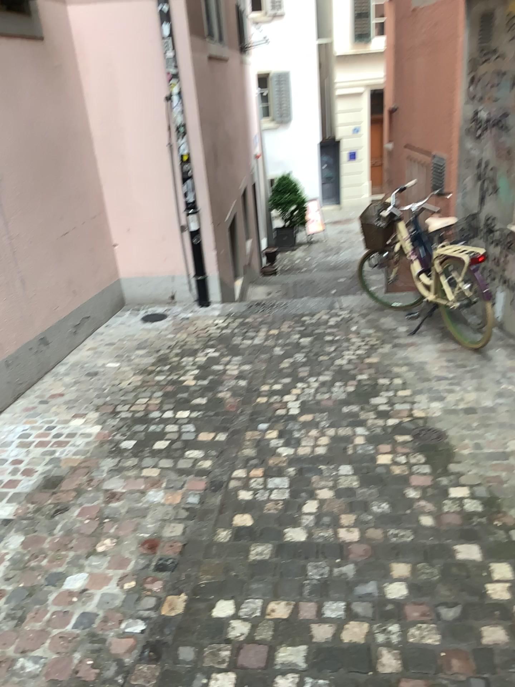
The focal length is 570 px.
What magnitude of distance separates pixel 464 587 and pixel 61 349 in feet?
11.9

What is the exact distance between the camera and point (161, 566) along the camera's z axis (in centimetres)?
233

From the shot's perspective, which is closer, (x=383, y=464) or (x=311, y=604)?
(x=311, y=604)

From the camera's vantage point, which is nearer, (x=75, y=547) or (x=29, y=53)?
(x=75, y=547)

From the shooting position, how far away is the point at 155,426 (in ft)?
11.6

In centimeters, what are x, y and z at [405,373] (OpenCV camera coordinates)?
(105, 26, 401)

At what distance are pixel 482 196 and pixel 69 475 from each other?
365 centimetres

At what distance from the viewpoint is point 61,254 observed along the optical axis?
4.77 metres

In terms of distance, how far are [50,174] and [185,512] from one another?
10.7 ft

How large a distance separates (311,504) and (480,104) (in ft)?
11.1

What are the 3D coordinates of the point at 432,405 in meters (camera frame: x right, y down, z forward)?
(1.08, 0.42, 3.49)

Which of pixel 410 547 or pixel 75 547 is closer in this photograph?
pixel 410 547

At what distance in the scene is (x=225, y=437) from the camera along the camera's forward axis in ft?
11.0

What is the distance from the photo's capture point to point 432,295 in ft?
14.9

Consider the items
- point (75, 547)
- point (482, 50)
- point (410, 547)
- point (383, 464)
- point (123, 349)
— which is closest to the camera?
point (410, 547)

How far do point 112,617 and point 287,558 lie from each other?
0.70 metres

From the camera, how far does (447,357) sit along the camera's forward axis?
4.22 m

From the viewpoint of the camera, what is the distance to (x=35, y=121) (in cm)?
441

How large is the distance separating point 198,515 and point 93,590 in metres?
0.58

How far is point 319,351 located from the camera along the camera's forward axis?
4.60 m

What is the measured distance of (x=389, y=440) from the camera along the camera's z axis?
3.14 meters

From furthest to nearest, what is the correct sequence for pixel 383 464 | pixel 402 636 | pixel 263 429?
pixel 263 429 > pixel 383 464 > pixel 402 636

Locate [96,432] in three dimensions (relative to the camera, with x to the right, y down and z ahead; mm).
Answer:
(-980, 589, 3486)
